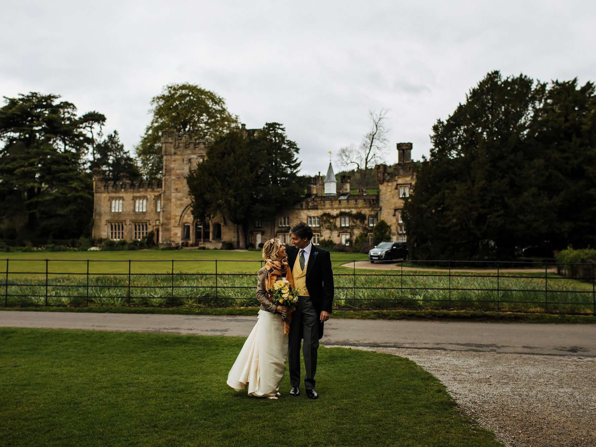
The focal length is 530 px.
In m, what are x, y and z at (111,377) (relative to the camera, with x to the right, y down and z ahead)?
(-2.55, 2.11, 7.18)

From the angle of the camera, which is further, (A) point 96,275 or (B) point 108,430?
(A) point 96,275

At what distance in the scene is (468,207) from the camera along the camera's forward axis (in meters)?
29.5

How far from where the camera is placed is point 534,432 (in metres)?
5.33

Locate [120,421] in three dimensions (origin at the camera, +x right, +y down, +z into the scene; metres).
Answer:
(-1.84, 2.05, 5.44)

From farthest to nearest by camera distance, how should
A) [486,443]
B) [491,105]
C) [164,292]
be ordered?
[491,105] > [164,292] > [486,443]

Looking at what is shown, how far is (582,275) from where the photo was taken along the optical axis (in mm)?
21306

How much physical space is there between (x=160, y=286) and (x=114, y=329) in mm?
4235

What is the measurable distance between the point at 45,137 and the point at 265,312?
57202 mm

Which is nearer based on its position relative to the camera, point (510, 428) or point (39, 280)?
point (510, 428)

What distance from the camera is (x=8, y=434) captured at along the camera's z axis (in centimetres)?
507

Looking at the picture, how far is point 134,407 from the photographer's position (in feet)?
19.3

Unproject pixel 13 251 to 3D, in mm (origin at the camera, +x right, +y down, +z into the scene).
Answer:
(-24803, 2432, 45804)

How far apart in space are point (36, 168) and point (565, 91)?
155 feet

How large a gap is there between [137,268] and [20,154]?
35.5 m

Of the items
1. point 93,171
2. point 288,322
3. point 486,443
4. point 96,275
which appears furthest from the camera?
point 93,171

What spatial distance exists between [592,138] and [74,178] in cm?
4745

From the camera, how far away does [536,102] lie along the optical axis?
105 feet

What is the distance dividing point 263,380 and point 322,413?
2.78 ft

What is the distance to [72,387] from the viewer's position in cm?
666

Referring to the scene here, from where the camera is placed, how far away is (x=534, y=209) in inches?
1115

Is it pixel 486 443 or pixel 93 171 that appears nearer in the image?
pixel 486 443

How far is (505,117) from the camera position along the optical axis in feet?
103
